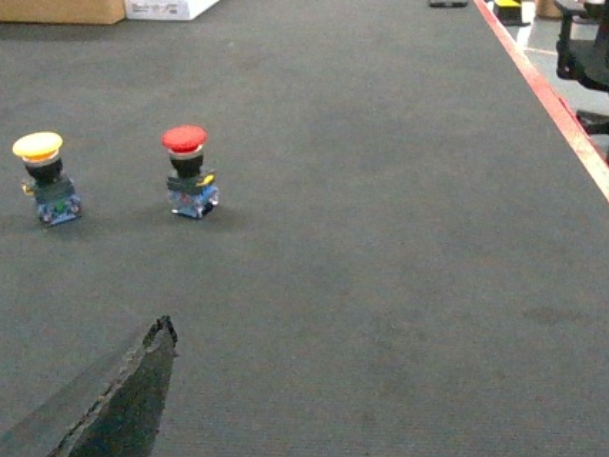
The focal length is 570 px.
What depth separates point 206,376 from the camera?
1.263ft

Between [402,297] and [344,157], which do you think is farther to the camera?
[344,157]

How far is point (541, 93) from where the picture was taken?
2.661 feet

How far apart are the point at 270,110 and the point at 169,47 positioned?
35.3 cm

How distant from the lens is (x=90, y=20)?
1.16 metres

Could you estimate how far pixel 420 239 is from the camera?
50.6cm

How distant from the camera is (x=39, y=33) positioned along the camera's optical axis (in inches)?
44.07

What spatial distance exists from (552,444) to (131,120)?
2.050 feet

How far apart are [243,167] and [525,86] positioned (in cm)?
47.2

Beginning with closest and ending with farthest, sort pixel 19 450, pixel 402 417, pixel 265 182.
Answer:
pixel 19 450 < pixel 402 417 < pixel 265 182

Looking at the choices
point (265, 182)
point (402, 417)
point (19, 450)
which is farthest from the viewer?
point (265, 182)

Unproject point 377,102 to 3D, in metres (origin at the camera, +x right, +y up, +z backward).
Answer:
(0.103, 0.178, -0.797)

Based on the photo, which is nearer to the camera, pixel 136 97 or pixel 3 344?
pixel 3 344

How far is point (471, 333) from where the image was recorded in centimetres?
40.5

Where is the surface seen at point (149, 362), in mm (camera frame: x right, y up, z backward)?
(-23, -20, -90)

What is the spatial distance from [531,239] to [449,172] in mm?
142

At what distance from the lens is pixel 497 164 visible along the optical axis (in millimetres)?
627

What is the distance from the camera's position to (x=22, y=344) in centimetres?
41.6

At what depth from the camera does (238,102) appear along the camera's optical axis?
0.81 m

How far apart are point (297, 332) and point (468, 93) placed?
0.54m

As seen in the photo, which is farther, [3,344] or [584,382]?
[3,344]

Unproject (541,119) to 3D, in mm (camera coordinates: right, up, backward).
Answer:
(316, 146, -737)

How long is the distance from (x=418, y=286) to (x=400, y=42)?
0.71 meters
